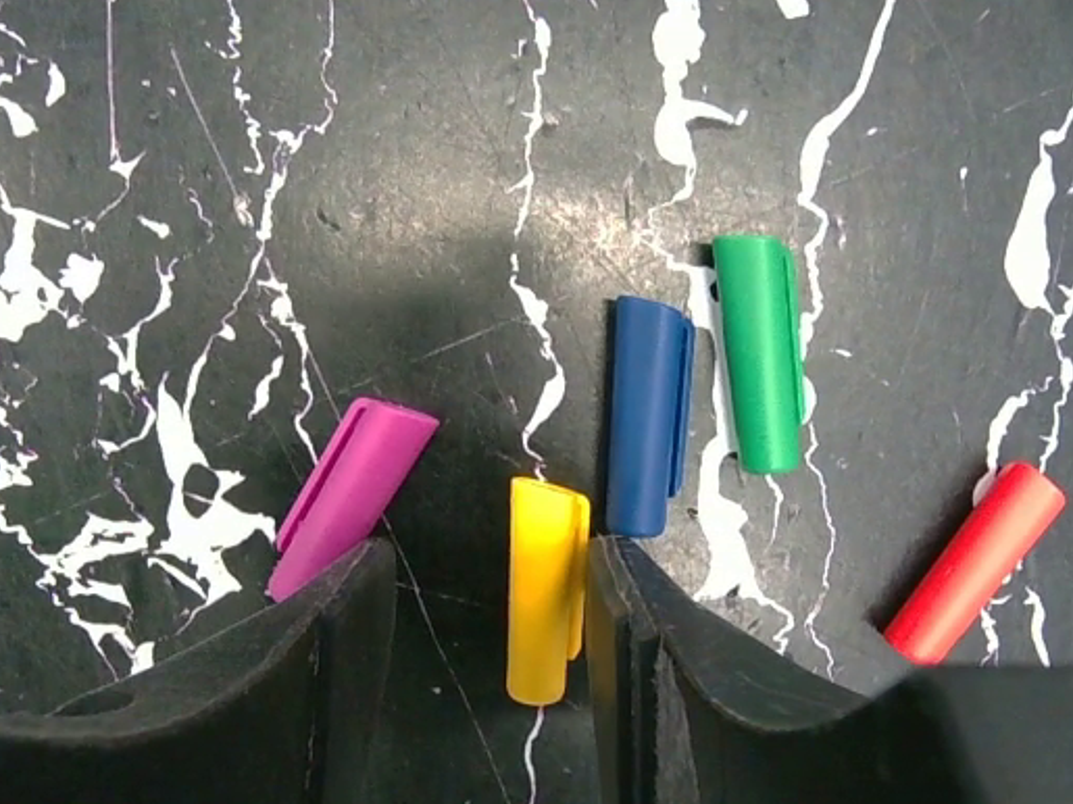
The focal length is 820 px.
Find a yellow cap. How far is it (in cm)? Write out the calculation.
Location: (553, 515)
Opposite edges: (545, 705), (550, 484)
Size in pixels = sqrt((550 - 545)**2 + (705 - 484)**2) = 221 px
Physical size ~ 4.3 cm
Distance from the camera = focal length * physical size / size in pixels = 820 * 4.3 / 221 = 16.0 cm
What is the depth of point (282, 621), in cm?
9.9
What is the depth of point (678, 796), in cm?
7.3
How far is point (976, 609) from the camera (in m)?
0.15
